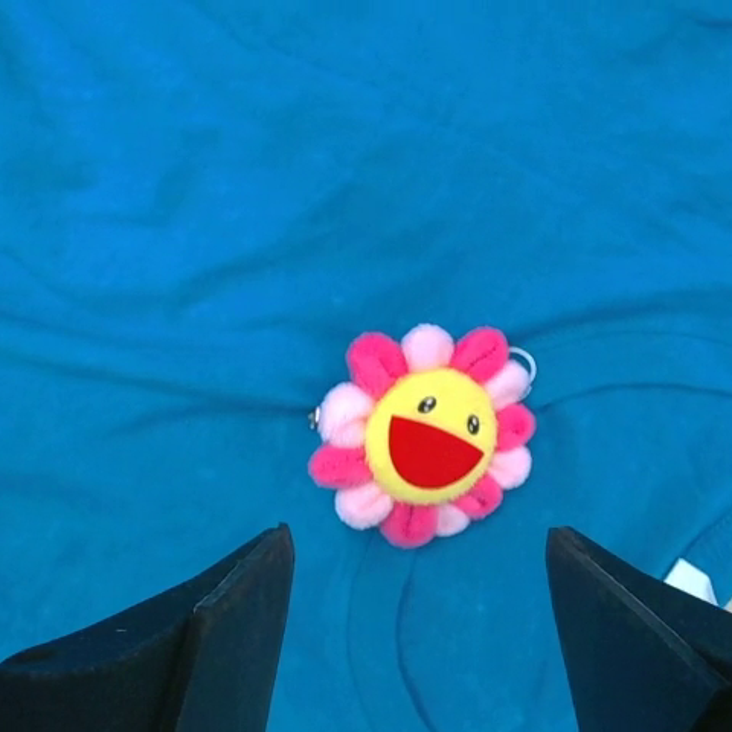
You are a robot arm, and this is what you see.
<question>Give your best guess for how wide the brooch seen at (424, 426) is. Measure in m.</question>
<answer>That'd be about 0.063 m.</answer>
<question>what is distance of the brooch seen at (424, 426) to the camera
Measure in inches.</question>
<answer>Maybe 7.2 in.</answer>
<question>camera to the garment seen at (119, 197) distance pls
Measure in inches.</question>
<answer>7.6 in or so.</answer>
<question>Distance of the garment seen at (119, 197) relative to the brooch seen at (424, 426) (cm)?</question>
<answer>Roughly 11.2 cm.</answer>
